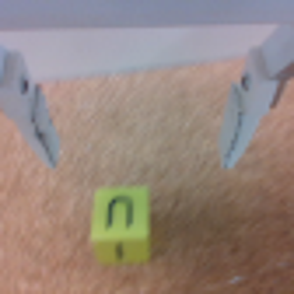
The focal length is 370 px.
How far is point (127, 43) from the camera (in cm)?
34.8
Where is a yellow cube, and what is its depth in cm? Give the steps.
Pixel: (120, 218)
Opposite edges: (92, 224), (148, 224)
Apparent span = 148 − 92 = 56 px
Real span ≈ 3.3 cm
Depth = focal length × real span ÷ apparent span = 370 × 3.3 ÷ 56 = 21.8 cm
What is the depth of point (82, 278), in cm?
23.8
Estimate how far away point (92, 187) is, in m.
0.277
